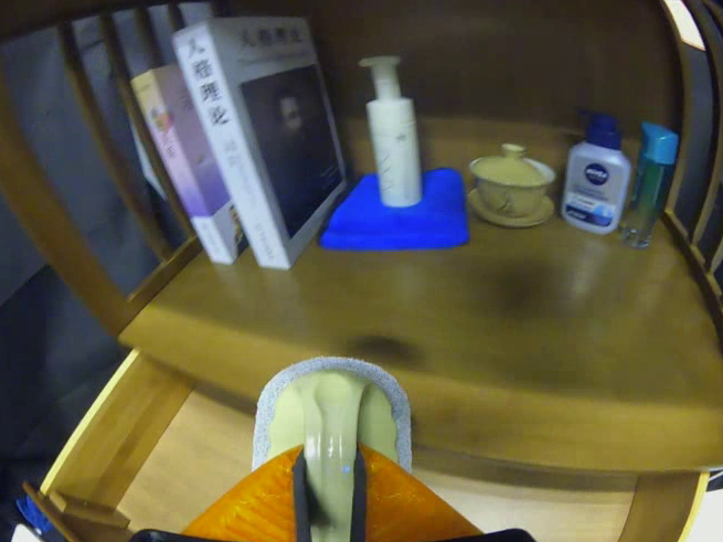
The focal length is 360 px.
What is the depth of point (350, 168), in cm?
41.3
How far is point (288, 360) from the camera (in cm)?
24.9
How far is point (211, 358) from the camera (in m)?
0.265
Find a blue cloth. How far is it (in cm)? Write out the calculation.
Location: (370, 226)
Opposite edges: (330, 216), (465, 206)
Apparent size = sqrt((465 - 330)^2 + (216 - 206)^2) = 135 px
Actual size ≈ 12.9 cm
Distance from the camera = focal length * actual size / apparent size = 360 * 12.9 / 135 = 34.4 cm
